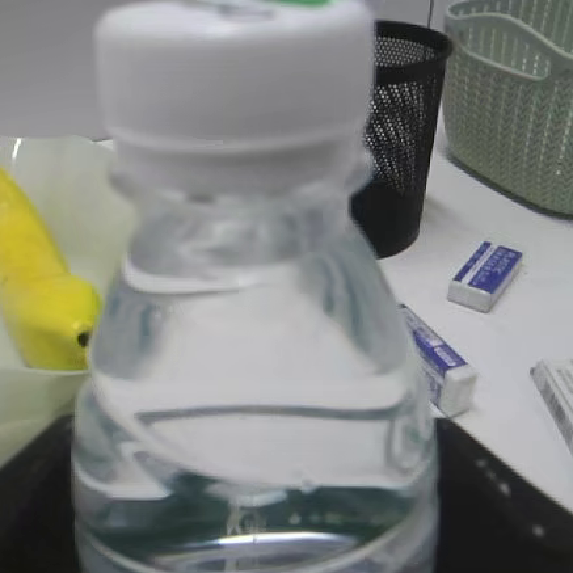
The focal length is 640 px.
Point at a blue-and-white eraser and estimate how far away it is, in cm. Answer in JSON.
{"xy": [491, 269], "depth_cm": 30.7}
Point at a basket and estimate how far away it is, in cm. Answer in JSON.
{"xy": [551, 101], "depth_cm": 32.8}
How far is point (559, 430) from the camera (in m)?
0.24
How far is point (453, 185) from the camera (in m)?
0.40
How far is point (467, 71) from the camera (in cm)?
37.7
